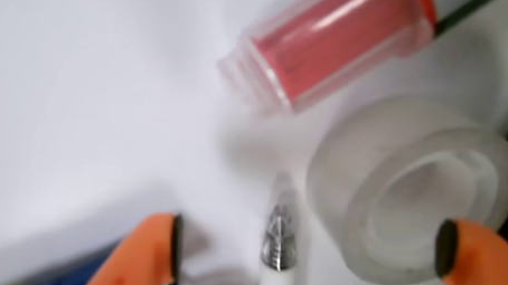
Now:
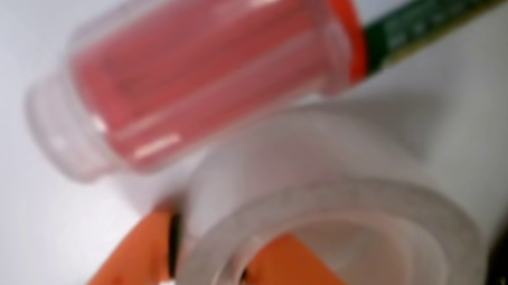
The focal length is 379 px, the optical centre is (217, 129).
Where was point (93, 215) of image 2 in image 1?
[177, 120]
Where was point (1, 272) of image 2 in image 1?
[96, 163]
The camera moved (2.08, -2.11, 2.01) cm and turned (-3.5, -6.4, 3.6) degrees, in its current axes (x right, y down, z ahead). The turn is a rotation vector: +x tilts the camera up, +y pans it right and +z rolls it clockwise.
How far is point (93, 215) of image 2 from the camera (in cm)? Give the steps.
In image 1: (177, 120)
Lens distortion: small
Without the rotation = (177, 120) rotated by (3.5, 6.4, -3.6) degrees = (218, 98)
Shift in x = 218 - 93 = 125 px
Pixels from centre = 218 - 217 = 1 px
Depth = (focal length * move right - pixels from centre * move ahead) / shift = (379 * 2.08 - 1 * 2.01) / 125 = (788.32 - 2.01) / 125 = 786.31 / 125 = 6.3 cm
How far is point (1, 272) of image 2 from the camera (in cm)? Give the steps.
In image 1: (96, 163)
Lens distortion: small
Without the rotation = (96, 163) rotated by (3.5, 6.4, -3.6) degrees = (143, 145)
Shift in x = 143 - 1 = 142 px
Pixels from centre = 143 - 217 = -74 px
Depth = (focal length * move right - pixels from centre * move ahead) / shift = (379 * 2.08 - (-74) * 2.01) / 142 = (788.32 - (-148.74)) / 142 = 937.06 / 142 = 6.6 cm
